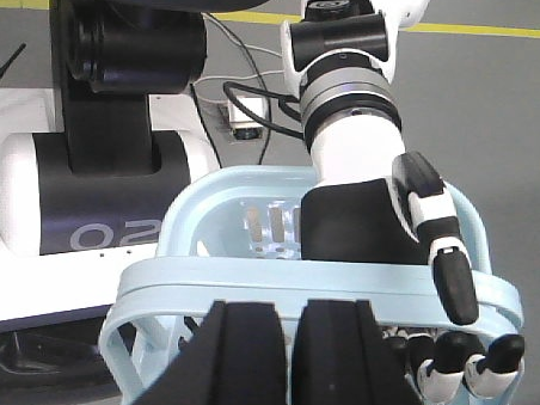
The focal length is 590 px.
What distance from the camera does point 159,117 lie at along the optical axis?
42.17 inches

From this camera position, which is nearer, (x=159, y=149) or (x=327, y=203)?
(x=327, y=203)

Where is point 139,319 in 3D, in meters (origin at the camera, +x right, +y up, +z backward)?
(-0.068, -0.061, -0.311)

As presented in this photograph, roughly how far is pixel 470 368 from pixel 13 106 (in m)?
0.933

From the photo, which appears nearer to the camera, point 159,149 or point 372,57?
point 372,57

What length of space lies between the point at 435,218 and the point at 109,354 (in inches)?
8.56

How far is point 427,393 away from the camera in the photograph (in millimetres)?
232

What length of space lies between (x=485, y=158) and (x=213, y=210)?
157.8cm

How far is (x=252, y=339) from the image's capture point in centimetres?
10.3

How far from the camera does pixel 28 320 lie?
82.9cm

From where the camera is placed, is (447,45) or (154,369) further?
(447,45)

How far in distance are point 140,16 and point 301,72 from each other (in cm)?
31.1

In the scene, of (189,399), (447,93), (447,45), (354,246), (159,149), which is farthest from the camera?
(447,45)

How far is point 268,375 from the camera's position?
0.309ft

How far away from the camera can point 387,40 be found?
0.384 metres

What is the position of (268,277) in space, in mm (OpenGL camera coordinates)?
(-1, -34, -269)

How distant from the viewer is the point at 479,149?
1.836 meters

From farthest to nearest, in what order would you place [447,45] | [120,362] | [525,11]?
1. [525,11]
2. [447,45]
3. [120,362]

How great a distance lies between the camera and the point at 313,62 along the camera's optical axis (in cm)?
37.0

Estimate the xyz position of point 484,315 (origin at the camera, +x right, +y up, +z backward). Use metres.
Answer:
(0.098, -0.052, -0.269)

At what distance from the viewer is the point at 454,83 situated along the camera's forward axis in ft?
6.660

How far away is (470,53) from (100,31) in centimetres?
186.7
